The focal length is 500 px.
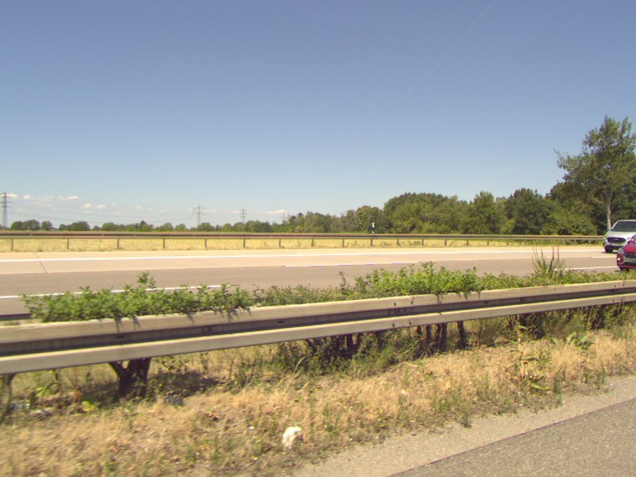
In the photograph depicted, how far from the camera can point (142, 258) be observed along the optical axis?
16.0 metres

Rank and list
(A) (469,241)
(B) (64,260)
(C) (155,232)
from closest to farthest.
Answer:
(B) (64,260) < (C) (155,232) < (A) (469,241)

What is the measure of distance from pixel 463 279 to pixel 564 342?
4.21 ft

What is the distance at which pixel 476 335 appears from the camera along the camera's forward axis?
20.3ft

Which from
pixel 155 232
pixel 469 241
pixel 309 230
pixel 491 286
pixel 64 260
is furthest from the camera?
pixel 469 241

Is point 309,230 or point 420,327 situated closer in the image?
point 420,327

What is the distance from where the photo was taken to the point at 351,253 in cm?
2069

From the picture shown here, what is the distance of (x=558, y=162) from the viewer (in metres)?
47.9

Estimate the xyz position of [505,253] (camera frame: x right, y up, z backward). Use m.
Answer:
(8.62, -0.64, -23.46)

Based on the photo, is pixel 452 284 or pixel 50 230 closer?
pixel 452 284

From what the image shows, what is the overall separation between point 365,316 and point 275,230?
20.3 m

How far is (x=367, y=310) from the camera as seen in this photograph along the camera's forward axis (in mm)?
4813

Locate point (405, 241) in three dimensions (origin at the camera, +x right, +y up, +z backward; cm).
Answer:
(511, -17, -2981)

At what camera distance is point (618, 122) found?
46.1m

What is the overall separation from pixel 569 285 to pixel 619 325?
3.50ft

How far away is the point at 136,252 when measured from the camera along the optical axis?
18.2 meters

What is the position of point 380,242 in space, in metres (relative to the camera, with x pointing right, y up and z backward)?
(3.52, -0.19, -28.65)

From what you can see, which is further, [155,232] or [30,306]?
[155,232]

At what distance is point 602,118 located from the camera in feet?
149

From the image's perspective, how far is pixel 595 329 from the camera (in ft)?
19.8

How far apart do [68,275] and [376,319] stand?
936cm

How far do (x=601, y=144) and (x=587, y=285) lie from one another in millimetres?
46402

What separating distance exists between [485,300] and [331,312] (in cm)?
211
